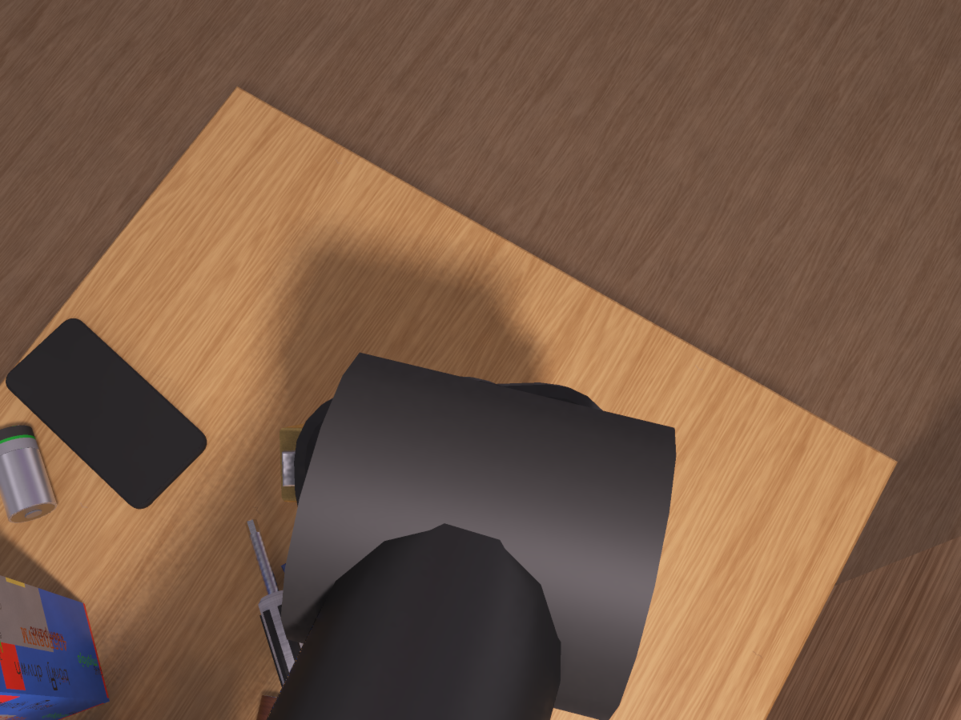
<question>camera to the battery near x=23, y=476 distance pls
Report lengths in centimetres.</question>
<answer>about 77.4 centimeters</answer>
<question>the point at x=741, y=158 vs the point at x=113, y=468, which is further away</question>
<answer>the point at x=741, y=158</answer>
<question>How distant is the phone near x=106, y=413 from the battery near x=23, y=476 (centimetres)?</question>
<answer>about 7.3 centimeters</answer>
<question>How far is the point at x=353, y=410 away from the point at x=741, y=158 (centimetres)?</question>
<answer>about 184.2 centimeters</answer>
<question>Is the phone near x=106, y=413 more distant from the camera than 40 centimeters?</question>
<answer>yep</answer>
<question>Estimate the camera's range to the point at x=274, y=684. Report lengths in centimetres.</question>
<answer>about 76.3 centimeters</answer>
